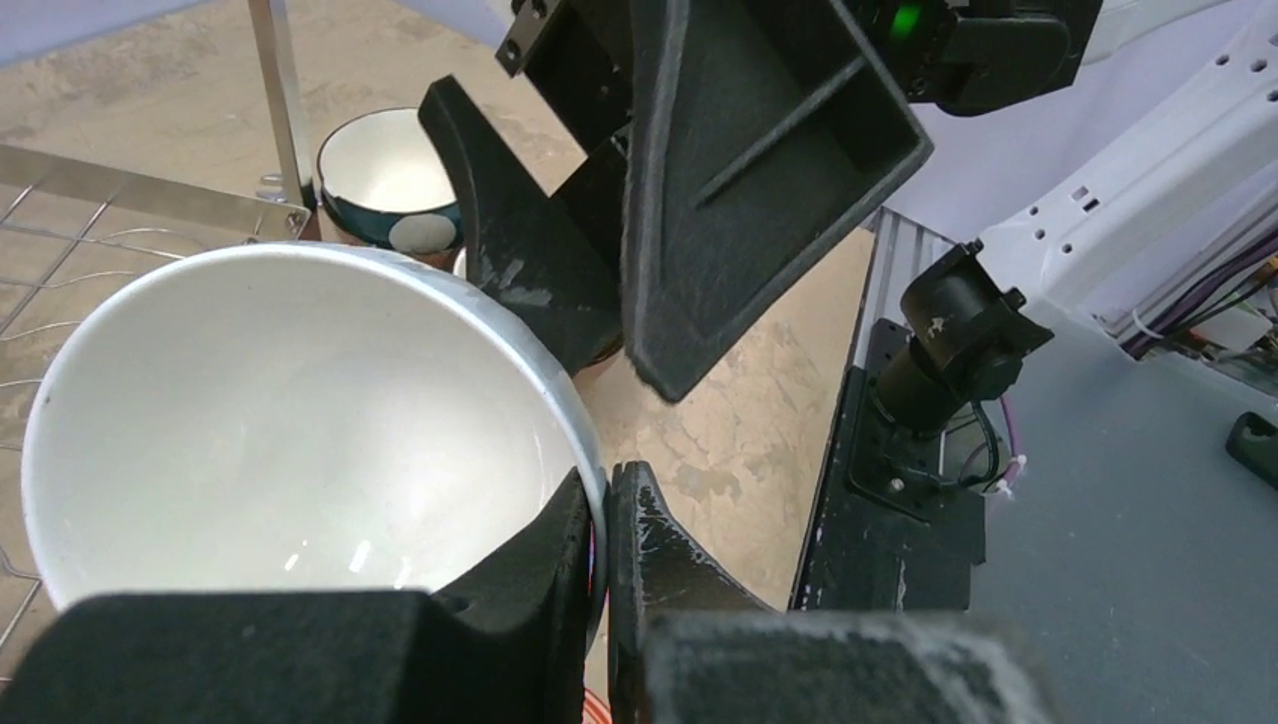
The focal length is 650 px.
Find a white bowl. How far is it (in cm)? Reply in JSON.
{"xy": [308, 429], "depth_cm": 16.6}
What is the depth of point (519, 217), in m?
0.211
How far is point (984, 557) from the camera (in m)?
0.462
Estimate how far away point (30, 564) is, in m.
0.306
